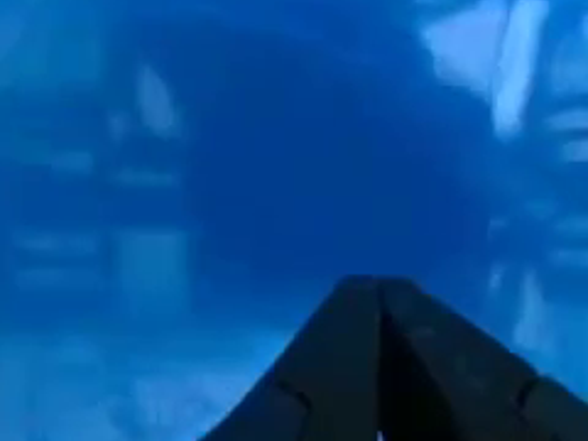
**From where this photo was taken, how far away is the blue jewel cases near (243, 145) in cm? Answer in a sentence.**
Looking through the camera, the blue jewel cases near (243, 145) is about 14.9 centimetres away.

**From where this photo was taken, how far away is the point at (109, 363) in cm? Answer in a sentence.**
Looking through the camera, the point at (109, 363) is about 16.2 centimetres away.

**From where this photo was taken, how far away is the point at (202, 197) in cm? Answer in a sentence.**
Looking through the camera, the point at (202, 197) is about 15.1 centimetres away.

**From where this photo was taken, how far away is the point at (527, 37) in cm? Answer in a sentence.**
Looking through the camera, the point at (527, 37) is about 14.7 centimetres away.

